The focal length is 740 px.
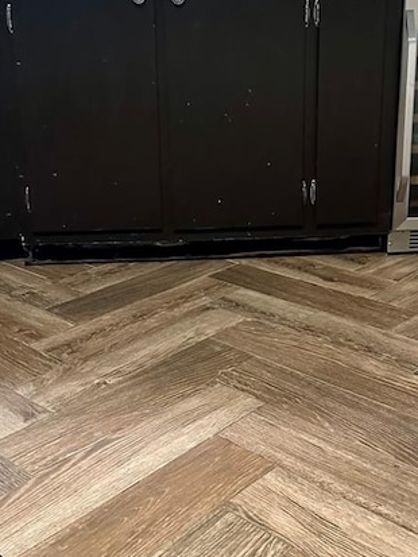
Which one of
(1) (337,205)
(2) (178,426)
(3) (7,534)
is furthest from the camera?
(1) (337,205)

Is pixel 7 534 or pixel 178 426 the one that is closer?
pixel 7 534

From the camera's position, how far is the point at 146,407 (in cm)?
153

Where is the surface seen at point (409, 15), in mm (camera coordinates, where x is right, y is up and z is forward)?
(559, 735, 2038)

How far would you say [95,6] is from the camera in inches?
79.6

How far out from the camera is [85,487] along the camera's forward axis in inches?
51.0

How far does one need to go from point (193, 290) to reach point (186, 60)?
25.7 inches

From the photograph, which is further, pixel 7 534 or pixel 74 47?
pixel 74 47

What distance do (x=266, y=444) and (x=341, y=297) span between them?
713mm

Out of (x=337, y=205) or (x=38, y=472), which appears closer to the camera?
(x=38, y=472)

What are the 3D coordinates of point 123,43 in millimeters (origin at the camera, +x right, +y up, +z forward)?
(-241, 661, 2062)

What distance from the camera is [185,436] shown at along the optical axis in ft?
4.69

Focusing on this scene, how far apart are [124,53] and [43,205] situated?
0.51 meters

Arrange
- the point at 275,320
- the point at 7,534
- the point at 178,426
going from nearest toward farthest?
the point at 7,534 < the point at 178,426 < the point at 275,320

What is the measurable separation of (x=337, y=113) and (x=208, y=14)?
47 cm

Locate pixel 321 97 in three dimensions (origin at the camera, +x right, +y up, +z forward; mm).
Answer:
(325, 523, 2121)

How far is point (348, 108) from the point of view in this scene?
213cm

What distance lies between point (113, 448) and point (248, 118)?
1115mm

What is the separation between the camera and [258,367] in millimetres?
1668

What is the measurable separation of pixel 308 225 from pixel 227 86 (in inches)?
19.1

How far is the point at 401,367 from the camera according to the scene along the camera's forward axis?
65.0 inches

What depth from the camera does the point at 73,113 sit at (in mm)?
2128

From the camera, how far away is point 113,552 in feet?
3.78
